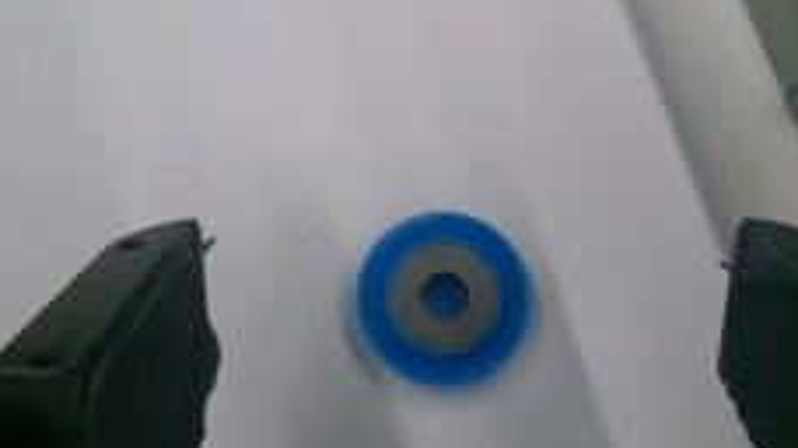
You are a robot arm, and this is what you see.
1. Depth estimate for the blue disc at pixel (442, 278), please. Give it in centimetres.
12.7 centimetres
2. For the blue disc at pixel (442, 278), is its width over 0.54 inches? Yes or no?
yes
